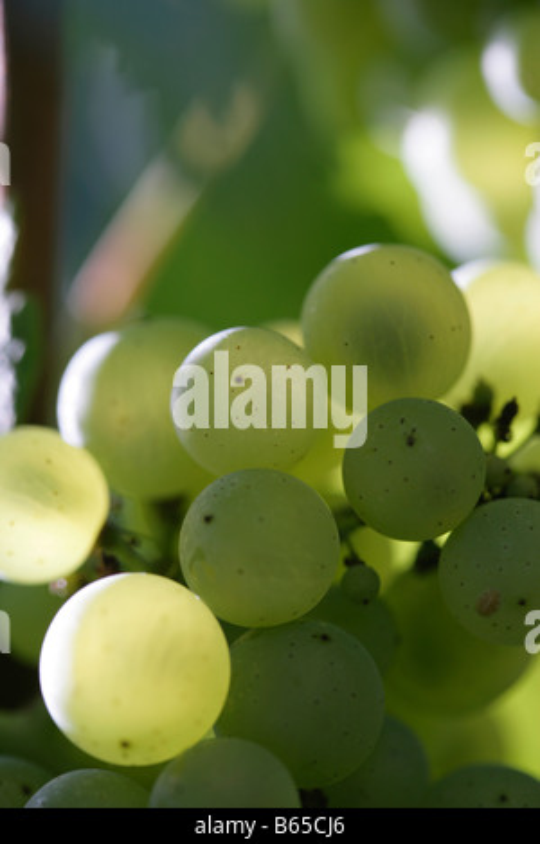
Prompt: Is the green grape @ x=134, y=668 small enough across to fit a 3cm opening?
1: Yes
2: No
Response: 1: Yes

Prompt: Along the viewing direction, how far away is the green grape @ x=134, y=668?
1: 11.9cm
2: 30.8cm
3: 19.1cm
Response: 1: 11.9cm

